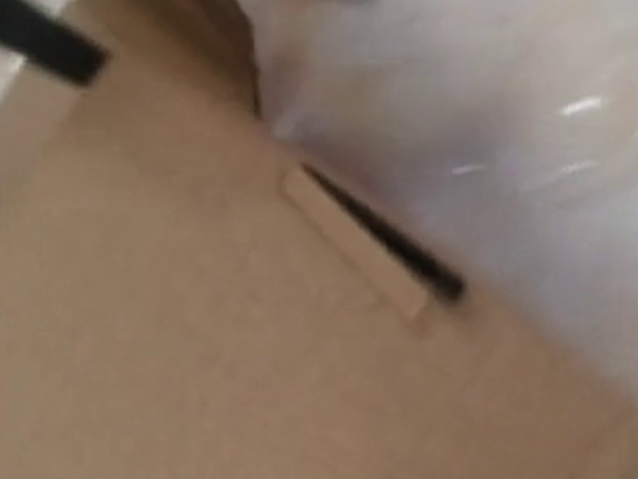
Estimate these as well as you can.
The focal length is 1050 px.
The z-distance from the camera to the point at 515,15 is 21.4 cm.
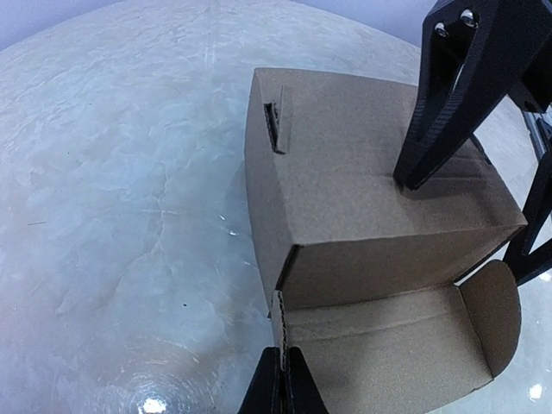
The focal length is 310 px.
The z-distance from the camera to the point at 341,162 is 10.4 cm.
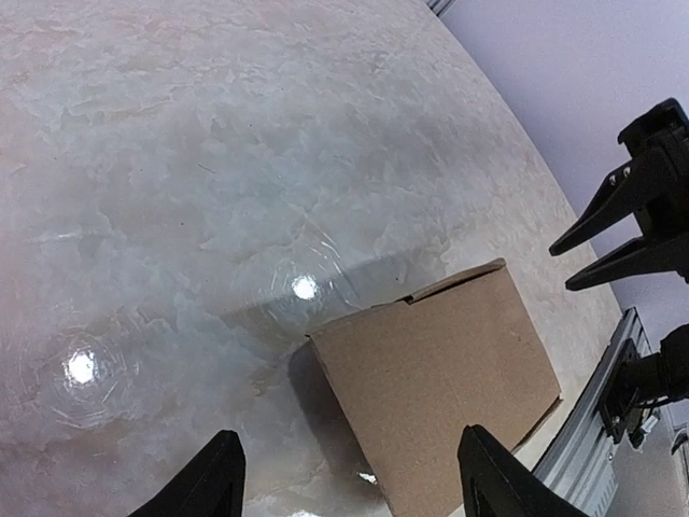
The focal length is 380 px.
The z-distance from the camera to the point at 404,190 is 32.9 cm.
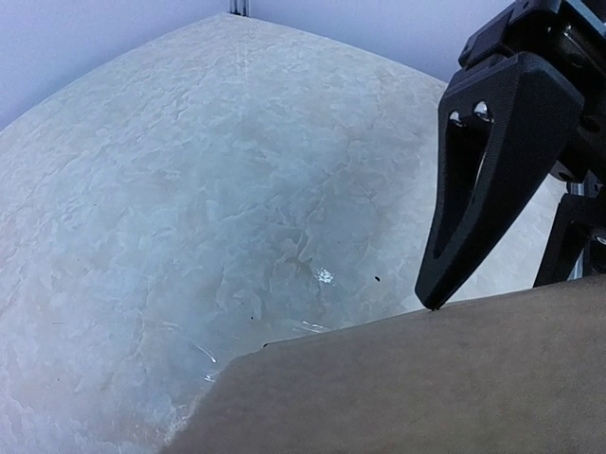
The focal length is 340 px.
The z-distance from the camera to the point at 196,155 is 31.7 cm.
